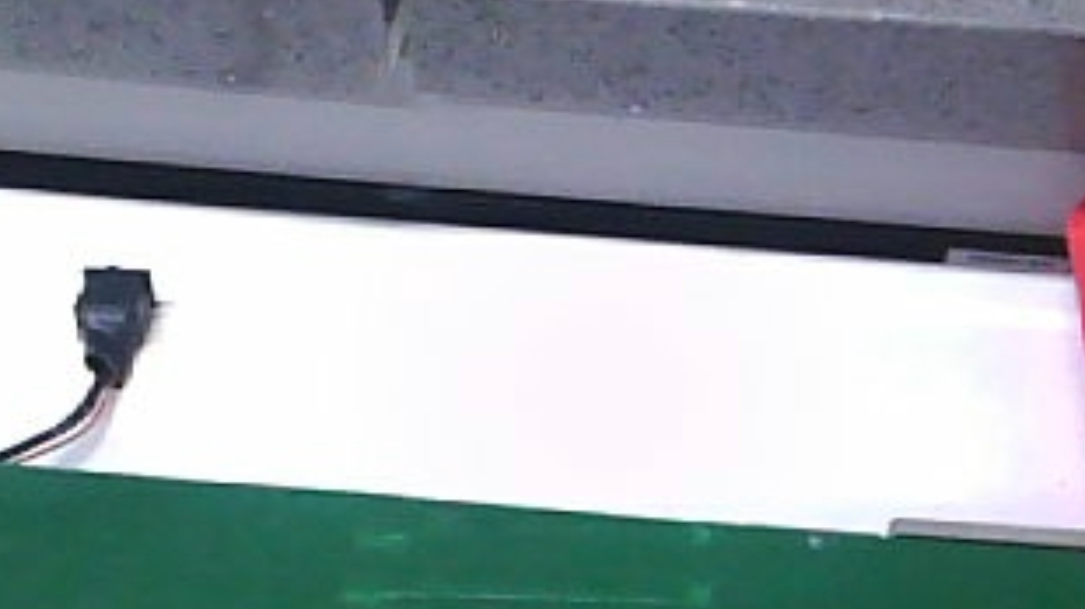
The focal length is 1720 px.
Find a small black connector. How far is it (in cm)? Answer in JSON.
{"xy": [117, 309], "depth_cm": 51.4}
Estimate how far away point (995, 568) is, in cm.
37.6
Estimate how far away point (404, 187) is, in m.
0.569
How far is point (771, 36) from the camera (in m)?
0.488
